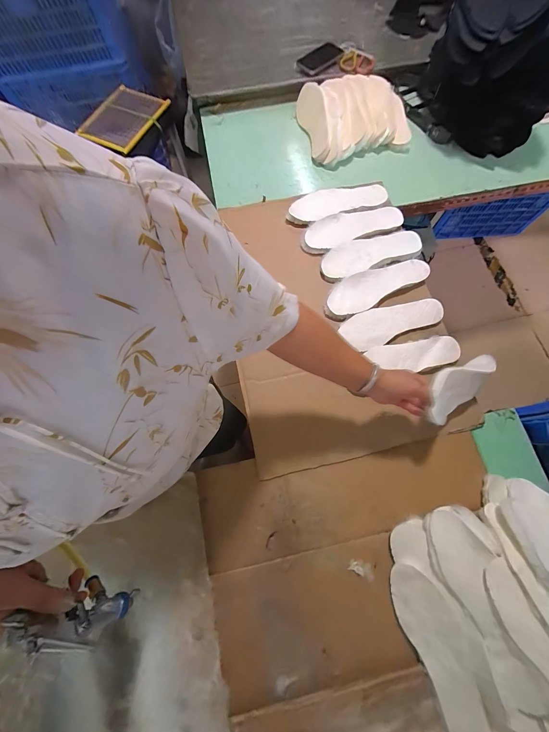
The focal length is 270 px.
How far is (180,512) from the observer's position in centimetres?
53.1

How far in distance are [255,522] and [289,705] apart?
0.892ft

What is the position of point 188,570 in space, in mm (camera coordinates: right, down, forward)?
(-159, 377, 496)

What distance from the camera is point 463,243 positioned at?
1532 mm

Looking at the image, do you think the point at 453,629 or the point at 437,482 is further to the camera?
the point at 437,482

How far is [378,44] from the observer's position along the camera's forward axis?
3.231ft

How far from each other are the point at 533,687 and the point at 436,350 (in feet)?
1.811

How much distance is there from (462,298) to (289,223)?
51.00 inches

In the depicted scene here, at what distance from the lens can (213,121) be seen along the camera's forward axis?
92.0 centimetres

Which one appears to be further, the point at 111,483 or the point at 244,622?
the point at 244,622

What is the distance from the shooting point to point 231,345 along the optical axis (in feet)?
0.928

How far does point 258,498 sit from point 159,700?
12.95 inches

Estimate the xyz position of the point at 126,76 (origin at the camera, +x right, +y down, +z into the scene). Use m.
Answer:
(-0.683, -1.334, 1.239)

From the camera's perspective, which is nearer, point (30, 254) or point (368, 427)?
point (30, 254)

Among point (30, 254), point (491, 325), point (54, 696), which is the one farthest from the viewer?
point (491, 325)

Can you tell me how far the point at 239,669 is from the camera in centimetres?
45.3

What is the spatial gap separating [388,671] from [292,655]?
6.49 inches

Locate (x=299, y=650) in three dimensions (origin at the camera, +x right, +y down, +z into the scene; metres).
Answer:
(0.043, 0.495, 0.468)

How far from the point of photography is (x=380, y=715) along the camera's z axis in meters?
0.441

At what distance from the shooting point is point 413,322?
2.096 feet

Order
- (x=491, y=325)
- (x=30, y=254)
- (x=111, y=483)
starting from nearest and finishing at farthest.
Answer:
(x=30, y=254) → (x=111, y=483) → (x=491, y=325)

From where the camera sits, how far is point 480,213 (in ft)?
4.527

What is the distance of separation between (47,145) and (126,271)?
69mm
